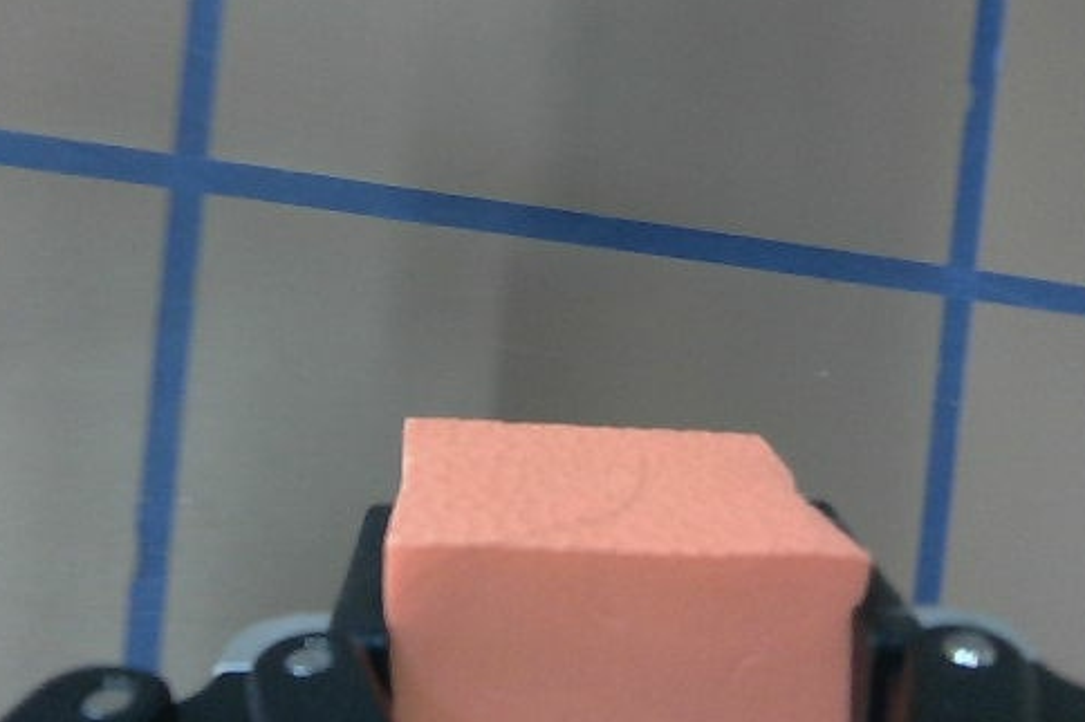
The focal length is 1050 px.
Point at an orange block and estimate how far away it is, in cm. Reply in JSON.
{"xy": [622, 602], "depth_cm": 11.5}
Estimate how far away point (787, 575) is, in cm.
11.8
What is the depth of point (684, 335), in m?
0.322
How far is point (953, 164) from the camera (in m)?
0.334
